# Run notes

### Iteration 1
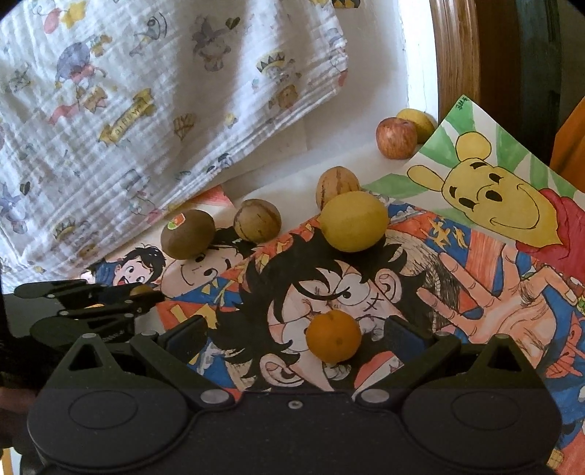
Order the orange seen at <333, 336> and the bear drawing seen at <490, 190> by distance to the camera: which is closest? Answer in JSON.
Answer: {"answer": "orange"}
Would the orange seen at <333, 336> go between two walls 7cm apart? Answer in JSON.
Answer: {"answer": true}

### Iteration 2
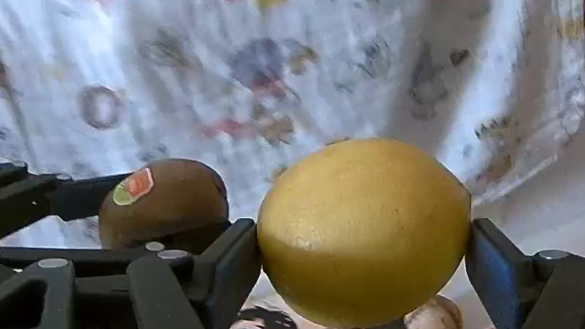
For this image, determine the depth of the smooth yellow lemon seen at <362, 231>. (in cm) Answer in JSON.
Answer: {"answer_cm": 12.0}
